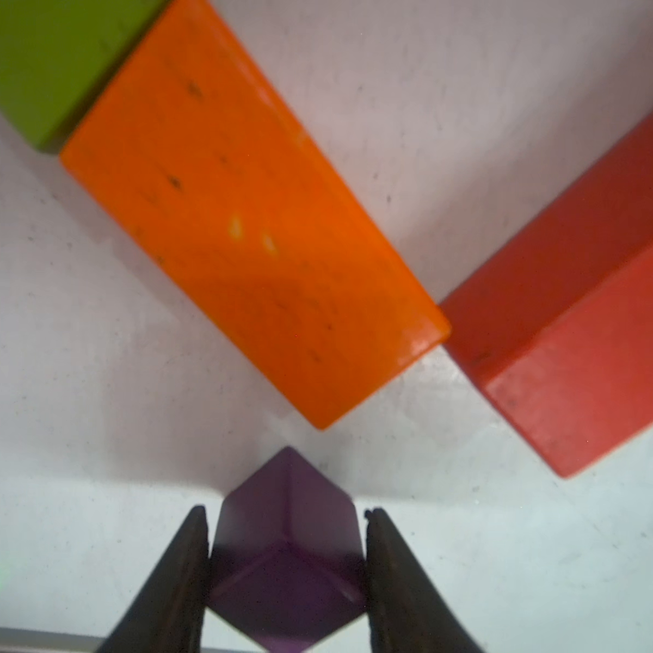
* **the orange brick located at <254, 225> vertical displacement from gripper boresight, wrist camera:** up: 7.5 centimetres
* **the red brick located at <632, 294> L/R of the jaws:** right
* **the purple cube located at <286, 558> L-R distance from jaws:** right: 0.1 centimetres
